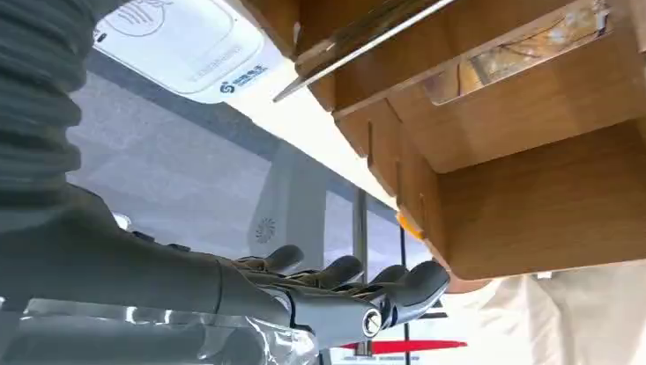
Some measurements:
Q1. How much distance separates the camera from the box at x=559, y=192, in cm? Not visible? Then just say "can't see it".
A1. 17.6

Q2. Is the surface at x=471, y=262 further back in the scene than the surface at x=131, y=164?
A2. no

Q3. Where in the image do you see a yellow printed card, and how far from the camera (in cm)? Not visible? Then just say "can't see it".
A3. can't see it

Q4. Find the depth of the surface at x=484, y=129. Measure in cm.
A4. 19.2

